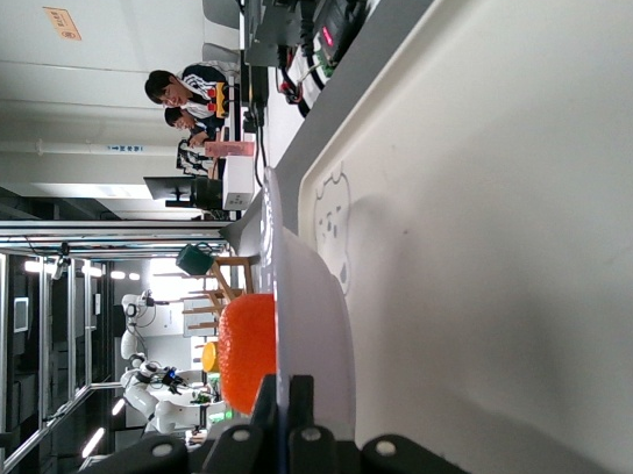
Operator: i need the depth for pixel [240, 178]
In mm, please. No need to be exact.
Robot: Roughly 1080 mm.
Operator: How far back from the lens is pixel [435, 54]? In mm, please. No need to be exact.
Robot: Roughly 198 mm.
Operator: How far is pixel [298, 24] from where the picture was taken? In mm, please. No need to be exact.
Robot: Roughly 442 mm.
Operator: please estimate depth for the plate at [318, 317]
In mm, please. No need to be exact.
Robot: Roughly 172 mm.
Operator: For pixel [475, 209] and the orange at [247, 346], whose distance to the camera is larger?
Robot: The orange at [247, 346].
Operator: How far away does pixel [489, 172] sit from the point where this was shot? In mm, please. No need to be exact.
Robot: Roughly 164 mm.
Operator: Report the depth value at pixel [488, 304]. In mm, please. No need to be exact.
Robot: Roughly 164 mm.
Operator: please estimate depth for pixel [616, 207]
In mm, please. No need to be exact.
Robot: Roughly 113 mm.
